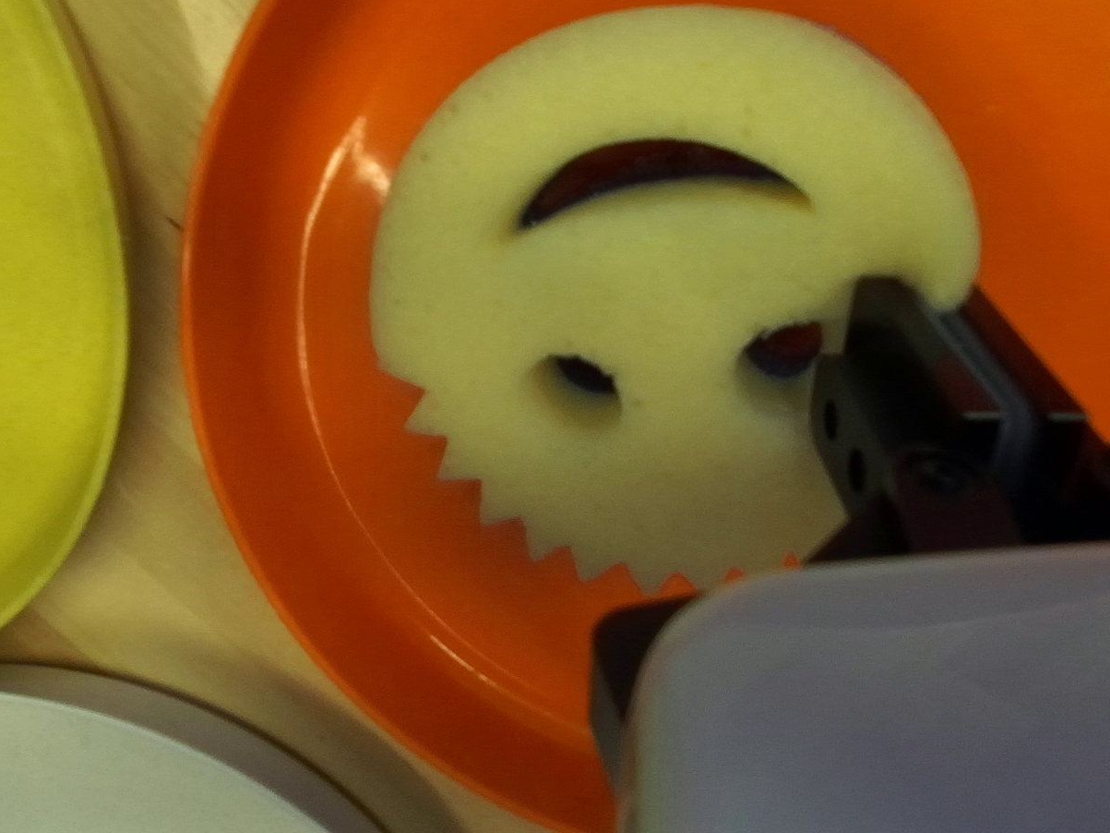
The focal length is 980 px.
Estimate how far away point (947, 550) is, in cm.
9.8
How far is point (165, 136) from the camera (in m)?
0.210
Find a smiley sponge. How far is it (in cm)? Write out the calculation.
Location: (668, 271)
Edges: (521, 524), (799, 20)
Span in pixels = √((799 − 521)² + (524 − 20)²) = 576 px
Physical span ≈ 10.1 cm
Depth = focal length × physical span ÷ span in pixels = 980 × 10.1 ÷ 576 = 17.2 cm
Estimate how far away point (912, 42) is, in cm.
18.1
